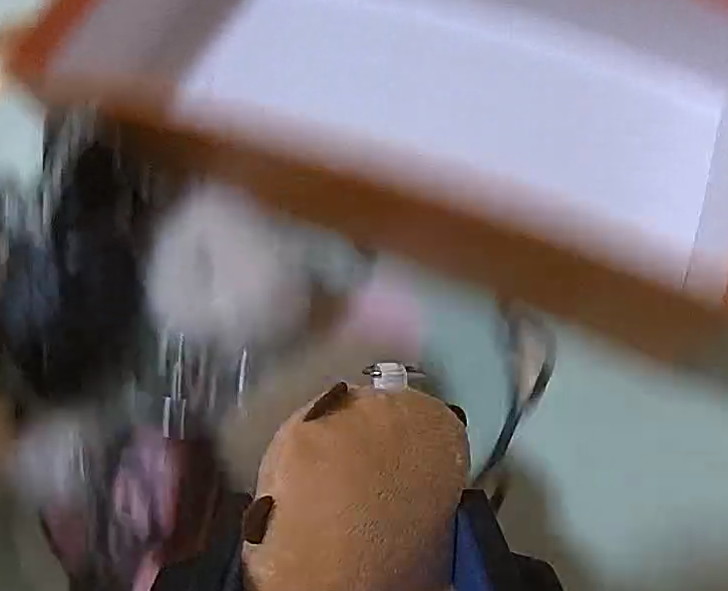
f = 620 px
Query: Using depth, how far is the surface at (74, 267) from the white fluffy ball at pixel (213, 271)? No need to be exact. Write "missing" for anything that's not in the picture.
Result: 4 centimetres
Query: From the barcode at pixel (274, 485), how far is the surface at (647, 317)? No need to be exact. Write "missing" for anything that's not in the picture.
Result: missing
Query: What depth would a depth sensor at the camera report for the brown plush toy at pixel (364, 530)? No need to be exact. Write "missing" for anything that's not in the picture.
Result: 10 centimetres
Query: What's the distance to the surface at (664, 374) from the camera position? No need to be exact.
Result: 17 centimetres
